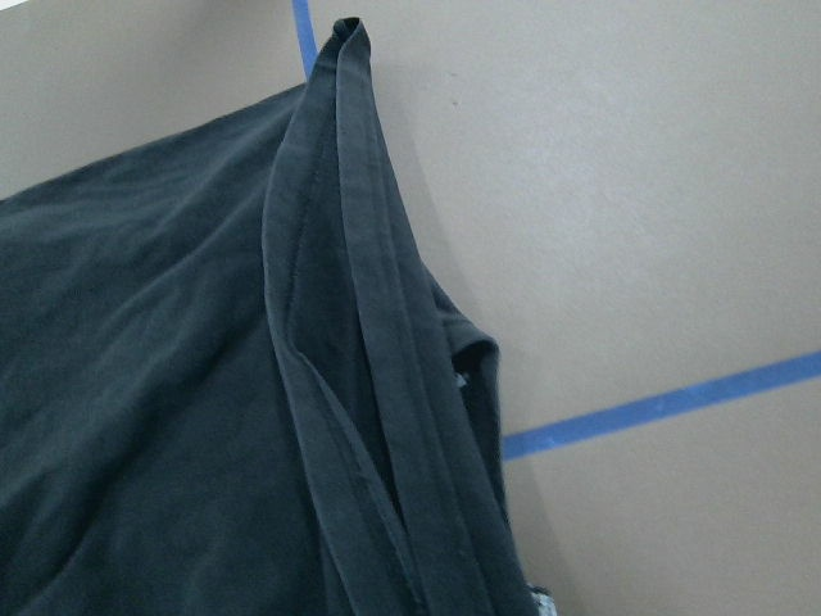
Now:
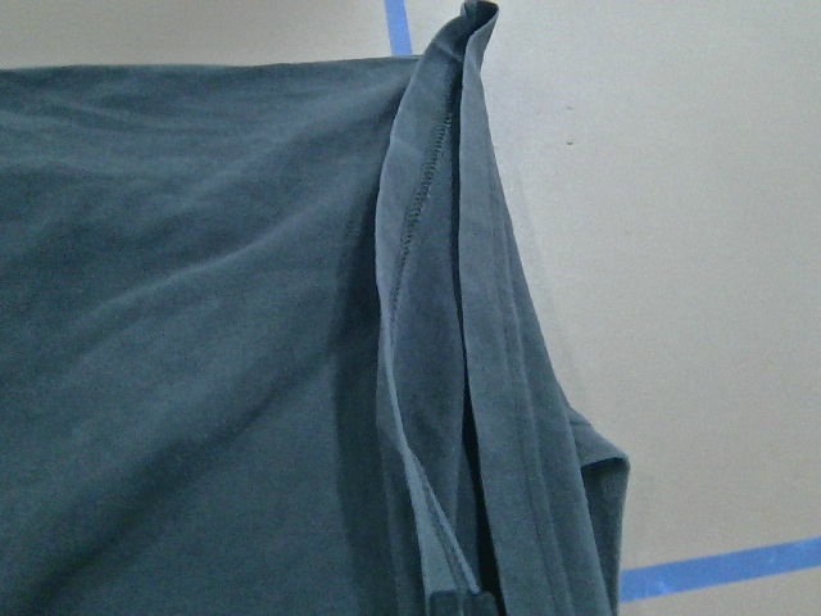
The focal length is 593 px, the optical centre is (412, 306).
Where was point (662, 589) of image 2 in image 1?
[551, 444]
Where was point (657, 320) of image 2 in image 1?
[540, 228]
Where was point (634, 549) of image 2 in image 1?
[524, 415]
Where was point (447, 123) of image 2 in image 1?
[332, 121]
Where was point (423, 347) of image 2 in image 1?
[322, 290]
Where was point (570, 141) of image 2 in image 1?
[456, 103]
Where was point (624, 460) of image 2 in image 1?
[491, 342]
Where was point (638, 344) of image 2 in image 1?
[522, 252]
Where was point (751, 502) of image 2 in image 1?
[635, 361]
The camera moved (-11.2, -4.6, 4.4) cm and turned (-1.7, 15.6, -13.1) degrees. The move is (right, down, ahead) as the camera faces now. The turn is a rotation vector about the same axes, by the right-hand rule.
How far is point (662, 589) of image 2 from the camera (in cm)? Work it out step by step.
Match in image 1: (551, 444)
Lens distortion: small
With the camera's turn undone = (551, 444) rotated by (1.7, -15.6, 13.1) degrees = (356, 432)
Shift in x = 356 − 662 = -306 px
Pixels from centre = 356 − 412 = -56 px
Depth = (focal length × move right − pixels from centre × move ahead) / shift = (593 × (-11.2) − (-56) × 4.4) / (-306) = (-6641.6 − (-246.4)) / (-306) = -6395.2 / (-306) = 20.9 cm
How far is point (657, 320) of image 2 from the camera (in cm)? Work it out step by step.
Match in image 1: (540, 228)
Lens distortion: small
With the camera's turn undone = (540, 228) rotated by (1.7, -15.6, 13.1) degrees = (394, 224)
Shift in x = 394 − 657 = -263 px
Pixels from centre = 394 − 412 = -18 px
Depth = (focal length × move right − pixels from centre × move ahead) / shift = (593 × (-11.2) − (-18) × 4.4) / (-263) = (-6641.6 − (-79.2)) / (-263) = -6562.4 / (-263) = 25.0 cm
